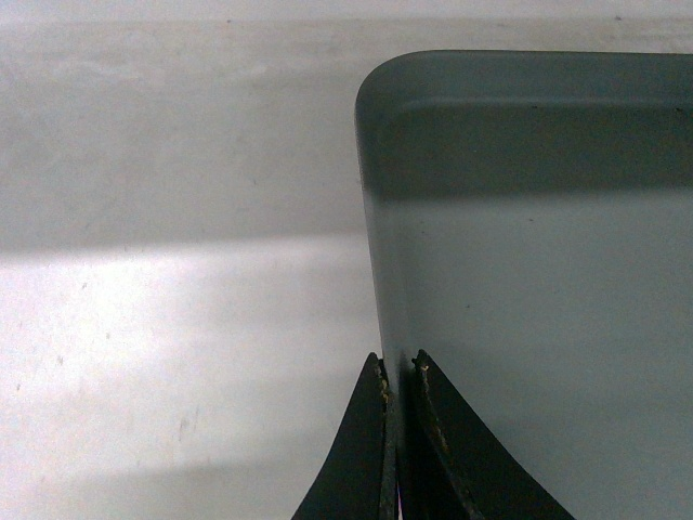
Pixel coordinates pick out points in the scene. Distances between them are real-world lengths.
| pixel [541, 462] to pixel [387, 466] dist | 4.4 cm |
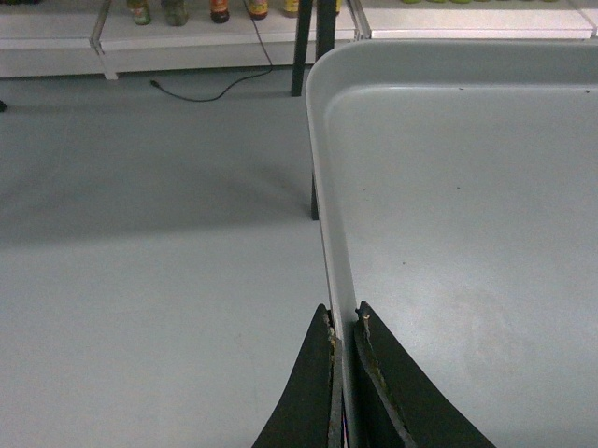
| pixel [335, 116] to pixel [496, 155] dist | 6.5 cm |
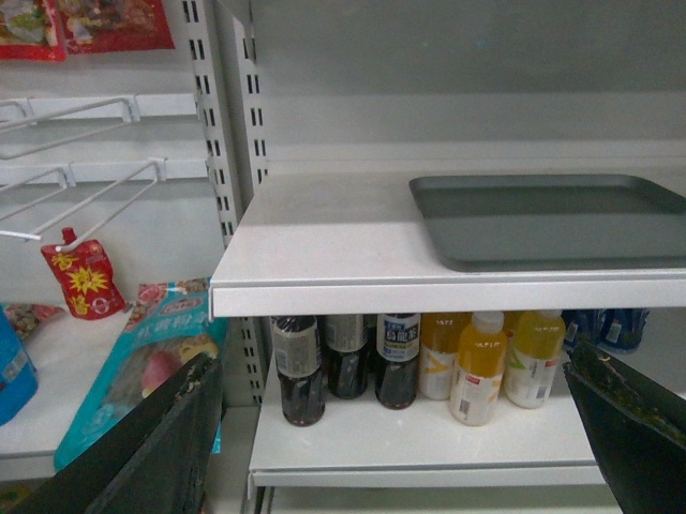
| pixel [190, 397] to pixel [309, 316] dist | 48.9 cm |
